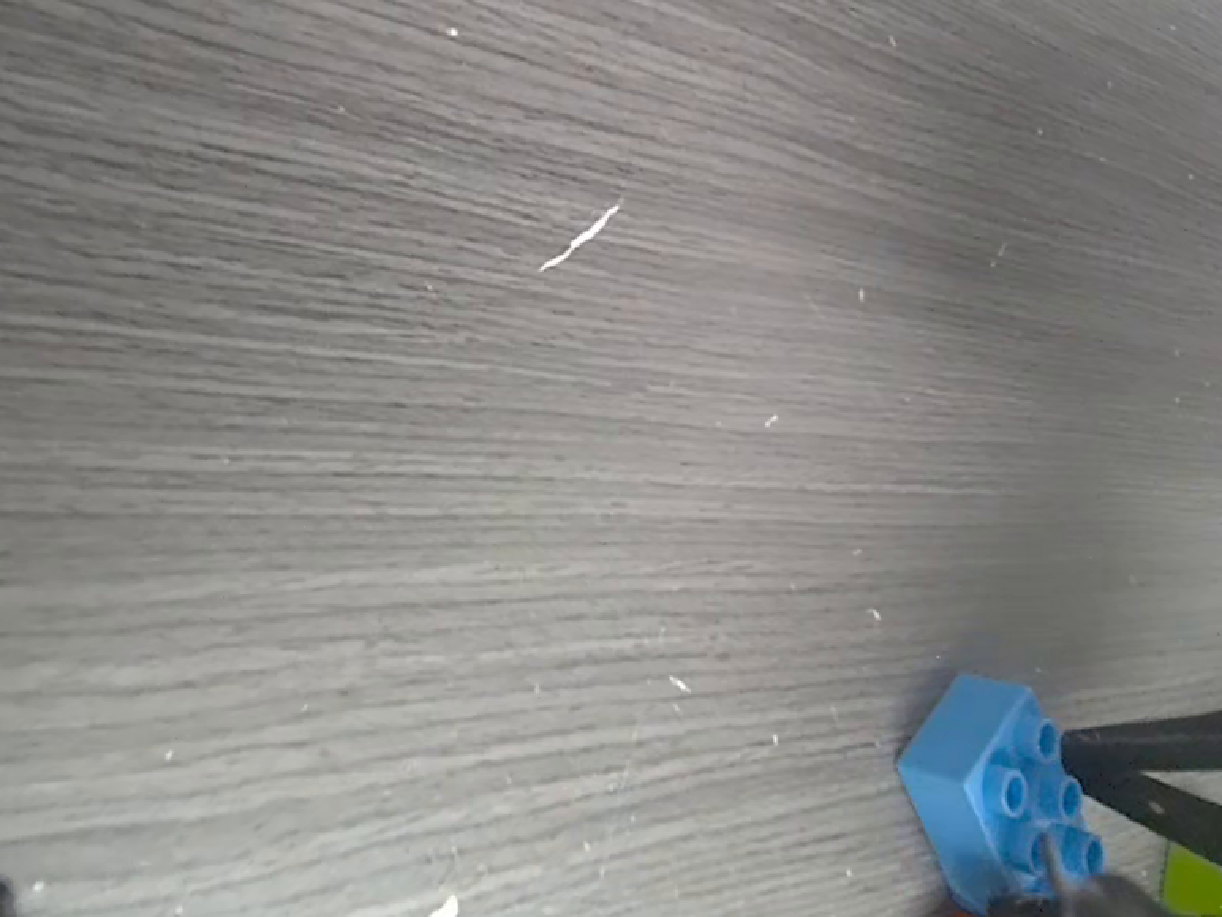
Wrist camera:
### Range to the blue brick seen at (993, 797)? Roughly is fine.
The blue brick seen at (993, 797) has a depth from the camera of 0.23 m.

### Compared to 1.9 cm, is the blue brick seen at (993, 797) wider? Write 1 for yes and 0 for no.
1

